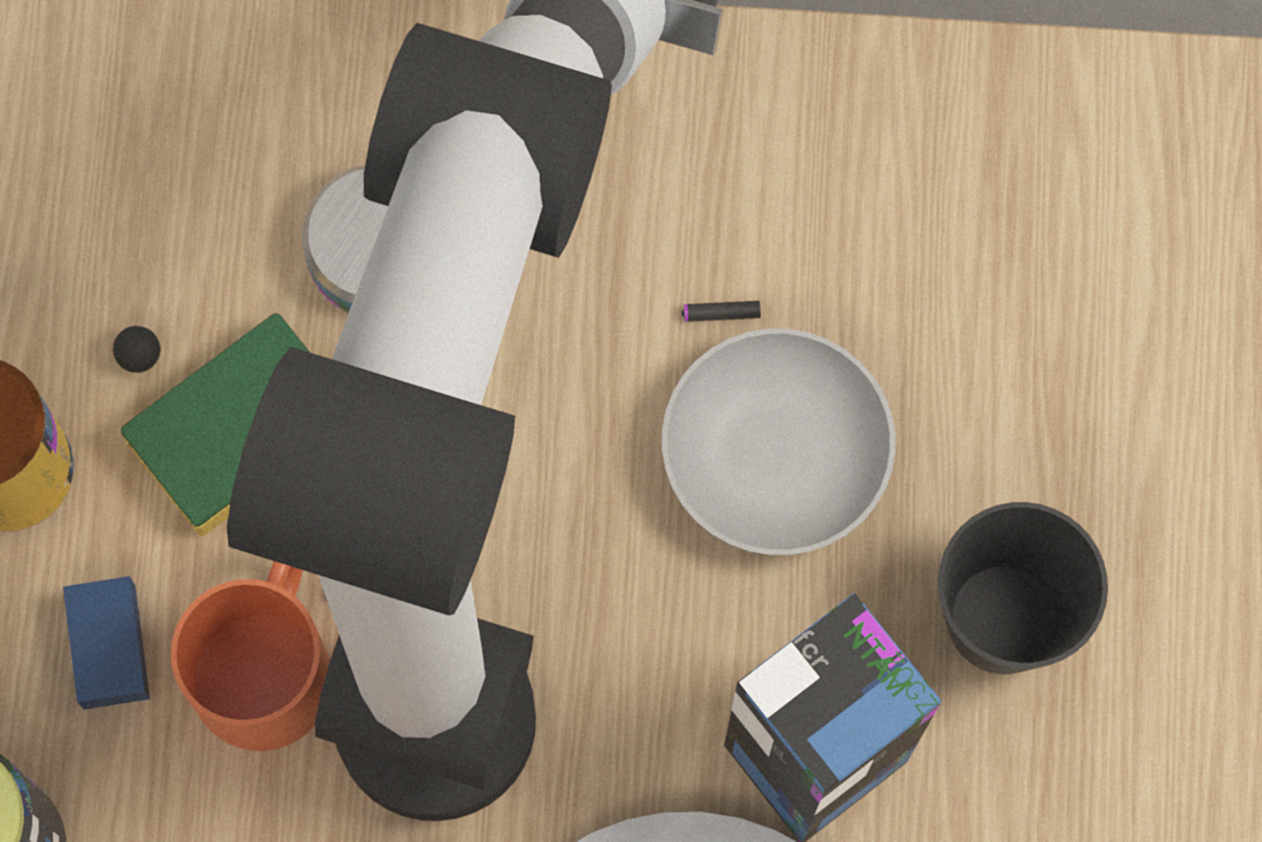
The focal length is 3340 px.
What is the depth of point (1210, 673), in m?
1.87
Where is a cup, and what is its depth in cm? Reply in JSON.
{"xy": [1021, 588], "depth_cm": 188.0}
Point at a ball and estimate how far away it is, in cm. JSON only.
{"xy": [136, 349], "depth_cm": 188.8}
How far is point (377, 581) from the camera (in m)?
1.31
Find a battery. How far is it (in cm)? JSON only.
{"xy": [722, 311], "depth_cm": 191.3}
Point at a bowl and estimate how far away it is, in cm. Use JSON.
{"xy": [778, 442], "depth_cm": 190.0}
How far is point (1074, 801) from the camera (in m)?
1.85
